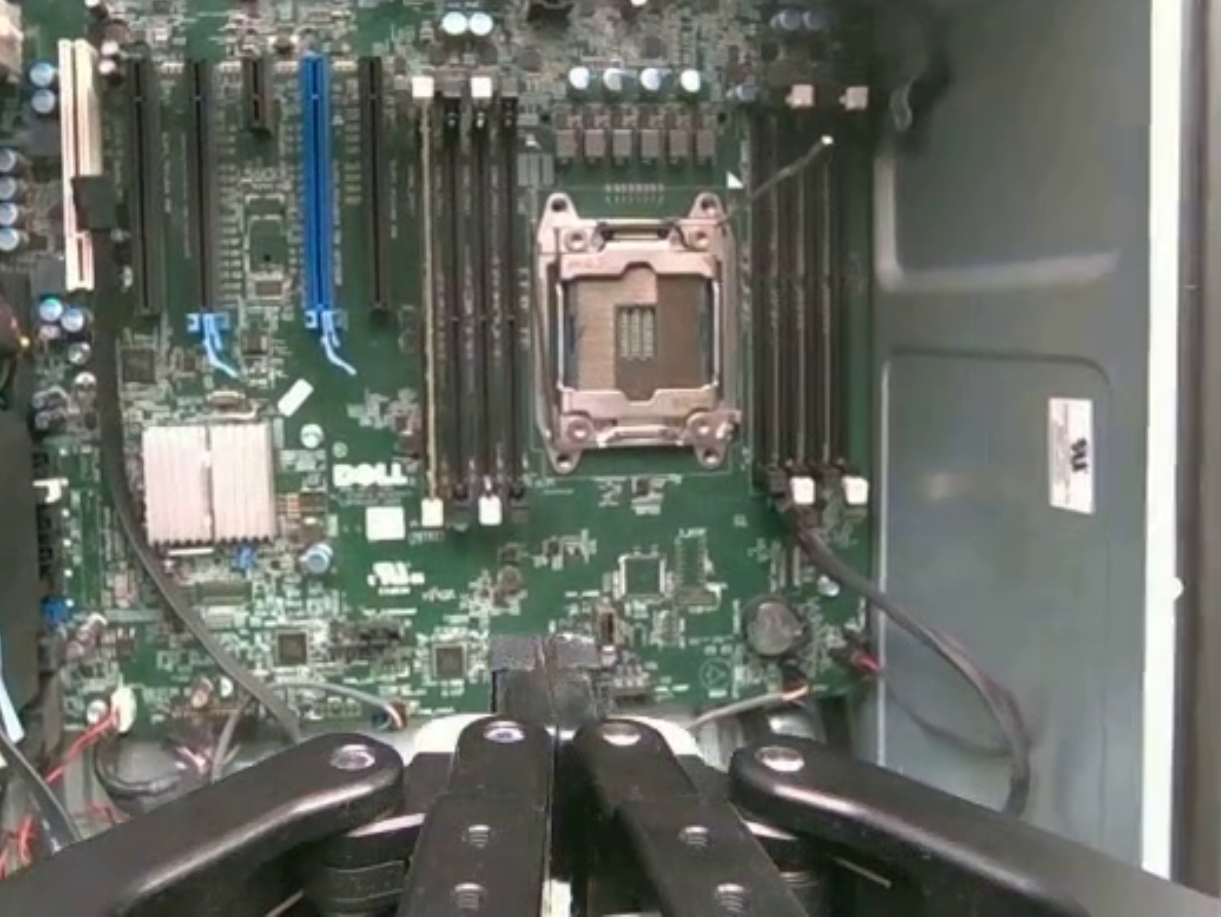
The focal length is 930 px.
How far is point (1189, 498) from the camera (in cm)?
20.4
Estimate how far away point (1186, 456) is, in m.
0.20
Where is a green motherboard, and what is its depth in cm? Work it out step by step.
Pixel: (371, 152)
Edges: (38, 348), (867, 301)
Span in pixels = sqrt((867 - 38)^2 + (348 - 301)^2) = 830 px
Physical span ≈ 30.4 cm
Distance = focal length * physical span / span in pixels = 930 * 30.4 / 830 = 34.1 cm
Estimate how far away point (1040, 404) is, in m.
0.26
